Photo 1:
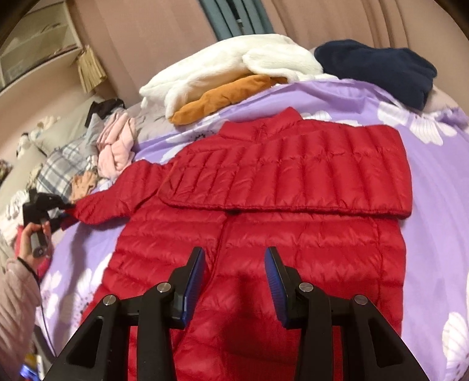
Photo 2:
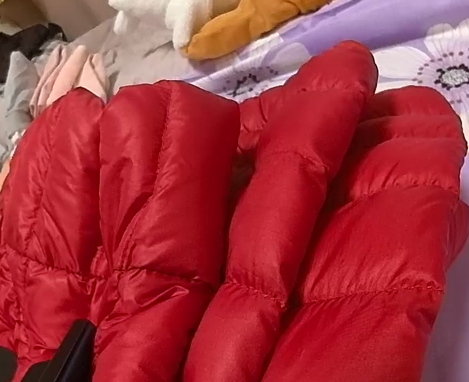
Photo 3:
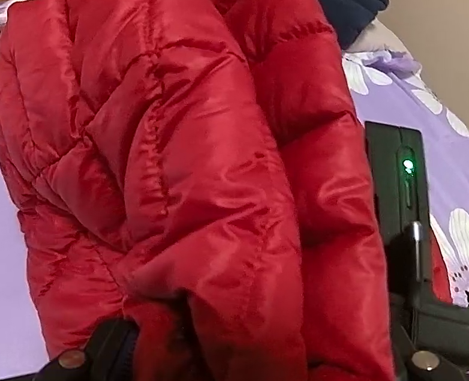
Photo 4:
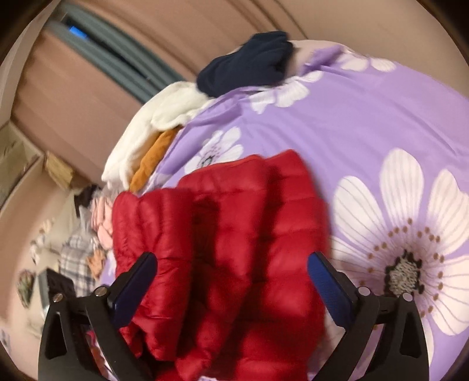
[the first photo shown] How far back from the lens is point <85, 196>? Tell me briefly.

The range from the camera to point <85, 196> is 61.4 centimetres.

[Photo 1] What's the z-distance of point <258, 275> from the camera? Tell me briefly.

Point <258, 275> sits 14.8 centimetres from the camera.

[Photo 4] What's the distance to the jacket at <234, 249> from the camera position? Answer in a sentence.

The estimated depth of the jacket at <234, 249> from the camera is 14.4 centimetres.

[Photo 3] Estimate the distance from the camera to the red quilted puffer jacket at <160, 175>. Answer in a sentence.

The distance between the camera and the red quilted puffer jacket at <160, 175> comes out to 8.6 centimetres.

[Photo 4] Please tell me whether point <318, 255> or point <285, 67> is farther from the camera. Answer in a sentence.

Of point <318, 255> and point <285, 67>, the camera is farther from point <285, 67>.

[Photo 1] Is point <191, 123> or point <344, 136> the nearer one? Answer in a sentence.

Of point <191, 123> and point <344, 136>, the camera is closer to point <344, 136>.

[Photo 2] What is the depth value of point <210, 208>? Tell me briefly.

The range from the camera to point <210, 208> is 10.0 centimetres.

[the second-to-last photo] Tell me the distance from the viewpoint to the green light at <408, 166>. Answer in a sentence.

The range from the camera to the green light at <408, 166> is 12.1 centimetres.

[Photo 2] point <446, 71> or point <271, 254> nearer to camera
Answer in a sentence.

Between point <446, 71> and point <271, 254>, the one that comes first in depth is point <271, 254>.

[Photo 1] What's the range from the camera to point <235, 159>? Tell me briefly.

The range from the camera to point <235, 159> is 30.7 centimetres.

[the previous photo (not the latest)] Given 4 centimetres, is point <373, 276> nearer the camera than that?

Nope

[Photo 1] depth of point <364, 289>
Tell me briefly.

Point <364, 289> appears at a camera distance of 10.4 centimetres.

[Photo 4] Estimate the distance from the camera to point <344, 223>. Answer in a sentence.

Relative to the camera, point <344, 223> sits at a depth of 15.5 centimetres.

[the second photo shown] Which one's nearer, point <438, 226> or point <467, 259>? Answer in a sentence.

Out of point <438, 226> and point <467, 259>, closest to the camera is point <438, 226>.

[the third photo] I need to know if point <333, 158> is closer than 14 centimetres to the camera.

Yep

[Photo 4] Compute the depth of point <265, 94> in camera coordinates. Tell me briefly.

Judging by eye, point <265, 94> is 39.6 centimetres from the camera.

